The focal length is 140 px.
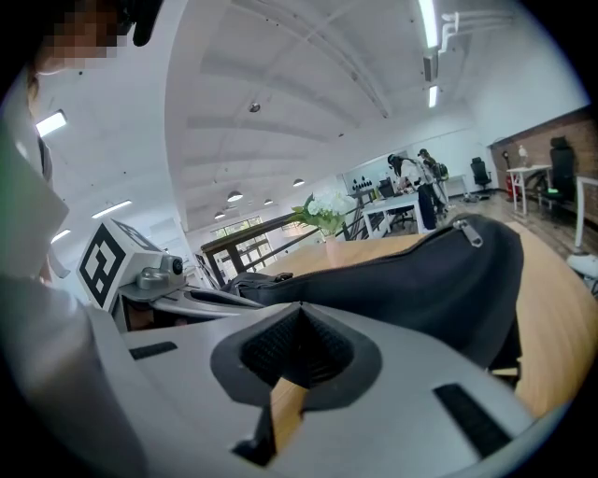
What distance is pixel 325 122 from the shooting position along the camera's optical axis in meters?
3.819

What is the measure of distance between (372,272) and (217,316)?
0.456ft

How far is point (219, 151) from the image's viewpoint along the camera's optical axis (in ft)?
11.404

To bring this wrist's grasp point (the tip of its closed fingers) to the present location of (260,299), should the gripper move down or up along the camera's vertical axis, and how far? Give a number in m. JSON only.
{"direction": "down", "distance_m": 0.039}

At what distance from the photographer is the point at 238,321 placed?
0.070 metres

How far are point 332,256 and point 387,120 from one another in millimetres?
6030

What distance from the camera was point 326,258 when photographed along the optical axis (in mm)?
658

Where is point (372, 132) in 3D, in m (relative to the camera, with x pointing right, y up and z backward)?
(2.679, 3.903, -4.213)

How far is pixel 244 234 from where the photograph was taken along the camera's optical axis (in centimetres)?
88.9

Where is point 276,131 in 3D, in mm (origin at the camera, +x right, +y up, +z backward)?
(-715, 3108, -3558)

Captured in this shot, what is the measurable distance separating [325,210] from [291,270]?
34.9 cm

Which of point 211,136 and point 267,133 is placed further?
point 267,133

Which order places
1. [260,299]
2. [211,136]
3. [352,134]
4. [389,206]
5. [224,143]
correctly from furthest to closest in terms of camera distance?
1. [352,134]
2. [224,143]
3. [211,136]
4. [389,206]
5. [260,299]

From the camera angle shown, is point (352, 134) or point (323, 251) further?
point (352, 134)

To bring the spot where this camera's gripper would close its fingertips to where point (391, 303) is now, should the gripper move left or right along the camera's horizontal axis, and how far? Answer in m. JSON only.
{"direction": "right", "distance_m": 0.084}

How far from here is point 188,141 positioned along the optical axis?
2.524m

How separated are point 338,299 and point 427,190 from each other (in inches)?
104.73

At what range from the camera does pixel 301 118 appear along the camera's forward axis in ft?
10.993

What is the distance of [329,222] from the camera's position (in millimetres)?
474

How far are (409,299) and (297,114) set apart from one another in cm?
456.6

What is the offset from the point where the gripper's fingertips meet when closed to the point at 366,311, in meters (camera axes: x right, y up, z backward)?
(0.073, -0.022, -0.017)

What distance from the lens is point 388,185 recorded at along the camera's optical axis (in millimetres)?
2936

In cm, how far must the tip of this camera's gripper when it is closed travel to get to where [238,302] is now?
7.3

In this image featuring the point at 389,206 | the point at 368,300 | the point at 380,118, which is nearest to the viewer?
the point at 368,300

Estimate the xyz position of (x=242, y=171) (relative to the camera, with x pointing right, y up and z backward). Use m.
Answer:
(-2.252, 2.544, -4.980)

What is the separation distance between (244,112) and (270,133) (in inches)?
47.21

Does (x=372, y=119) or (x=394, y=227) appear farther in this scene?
(x=372, y=119)
